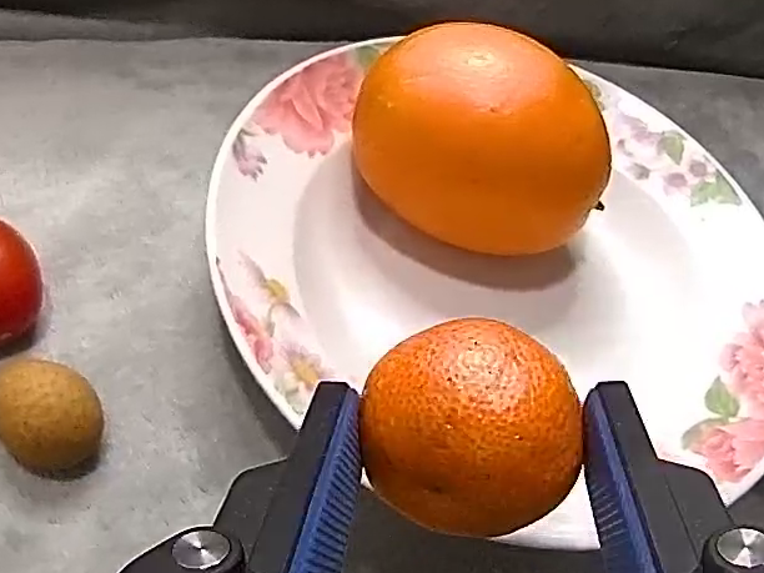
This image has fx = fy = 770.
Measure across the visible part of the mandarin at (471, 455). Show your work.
Physical size ~ 3.5 cm
Edges: (471, 318), (471, 537)
Apparent size = 537 - 318 = 219 px
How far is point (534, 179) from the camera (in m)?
0.206
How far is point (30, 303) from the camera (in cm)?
16.8
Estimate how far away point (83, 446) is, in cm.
15.1
